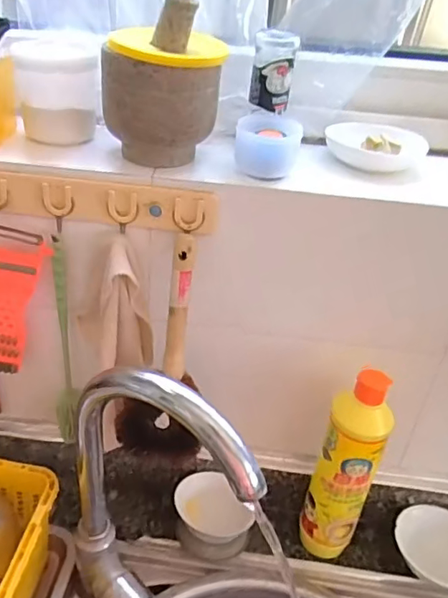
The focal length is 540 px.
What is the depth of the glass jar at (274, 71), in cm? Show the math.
Edges: (279, 30), (263, 109)
Actual size ≈ 7.6 cm
Size in pixels = √((279 - 263)² + (109 - 30)²) = 81 px
Depth = focal length × actual size / size in pixels = 540 × 7.6 / 81 = 50.7 cm
